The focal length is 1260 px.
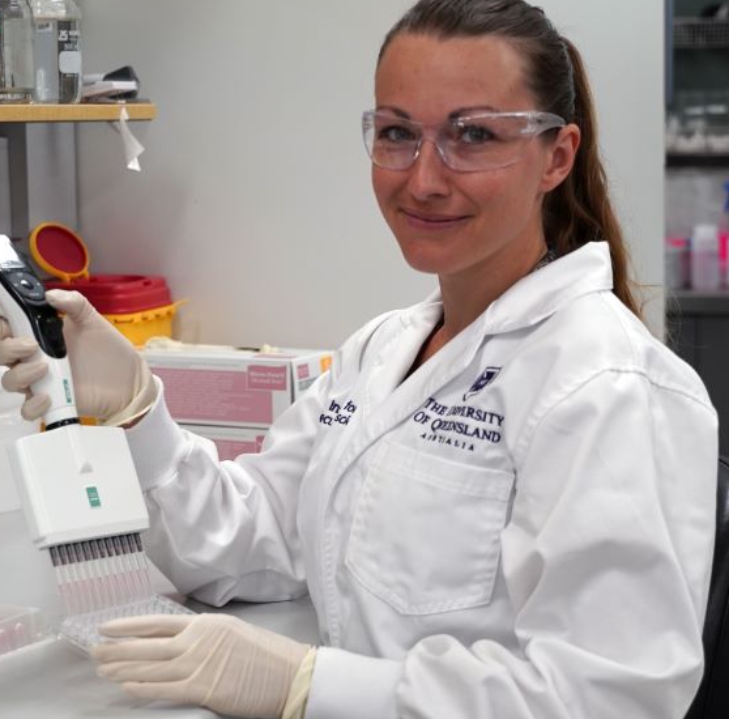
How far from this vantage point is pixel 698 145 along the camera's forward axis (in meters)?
3.98

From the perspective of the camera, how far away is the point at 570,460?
1.12 metres

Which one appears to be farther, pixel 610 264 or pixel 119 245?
pixel 119 245

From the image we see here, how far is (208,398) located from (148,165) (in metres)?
0.47

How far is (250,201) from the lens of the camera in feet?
6.80

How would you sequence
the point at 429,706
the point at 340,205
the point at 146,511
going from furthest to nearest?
the point at 340,205, the point at 146,511, the point at 429,706

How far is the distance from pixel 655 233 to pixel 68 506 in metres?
1.56

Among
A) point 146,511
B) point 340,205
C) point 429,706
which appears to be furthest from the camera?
point 340,205

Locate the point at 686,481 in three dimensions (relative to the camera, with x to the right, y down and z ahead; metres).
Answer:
(0.29, 0.11, 1.13)

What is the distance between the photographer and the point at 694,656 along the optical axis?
1.08 meters

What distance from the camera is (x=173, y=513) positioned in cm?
141

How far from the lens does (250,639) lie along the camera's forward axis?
3.88ft

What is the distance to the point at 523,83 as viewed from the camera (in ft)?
4.16

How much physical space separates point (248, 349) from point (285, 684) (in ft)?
2.88

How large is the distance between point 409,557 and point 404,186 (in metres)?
0.38

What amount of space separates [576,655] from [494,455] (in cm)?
22

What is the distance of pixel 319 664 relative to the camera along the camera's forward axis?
1.18m

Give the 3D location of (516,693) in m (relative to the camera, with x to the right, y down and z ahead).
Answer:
(0.13, 0.28, 1.07)

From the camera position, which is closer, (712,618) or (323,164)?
(712,618)

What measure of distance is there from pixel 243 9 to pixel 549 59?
853mm

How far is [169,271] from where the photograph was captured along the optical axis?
2161mm

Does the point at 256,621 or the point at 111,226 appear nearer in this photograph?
the point at 256,621

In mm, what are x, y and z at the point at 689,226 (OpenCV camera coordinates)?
(1079, -441, 4176)
